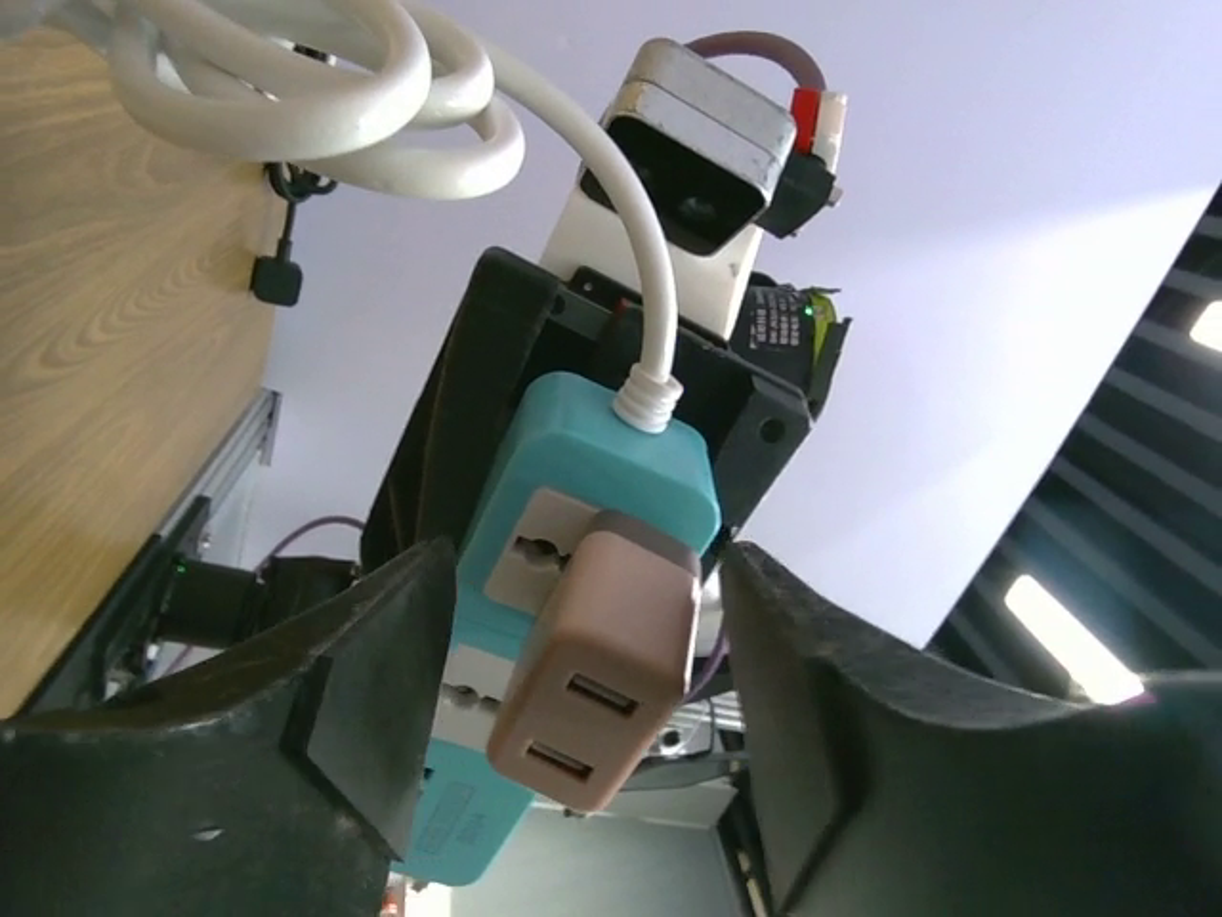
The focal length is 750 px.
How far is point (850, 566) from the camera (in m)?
1.025
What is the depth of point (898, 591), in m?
1.056
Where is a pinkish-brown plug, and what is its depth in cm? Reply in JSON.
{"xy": [596, 660], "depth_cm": 13.1}
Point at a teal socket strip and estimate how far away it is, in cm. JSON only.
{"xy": [573, 470], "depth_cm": 16.2}
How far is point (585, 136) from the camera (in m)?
0.145
